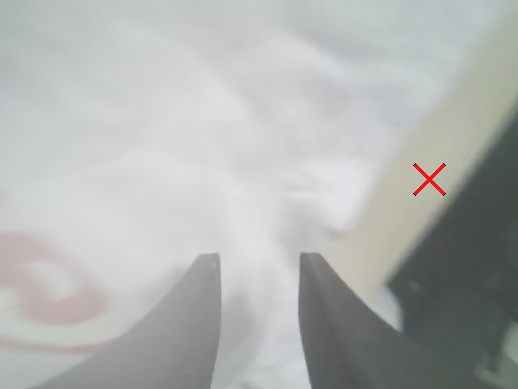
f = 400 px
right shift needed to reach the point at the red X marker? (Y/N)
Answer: Y
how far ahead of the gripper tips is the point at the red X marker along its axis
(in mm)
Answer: 89 millimeters
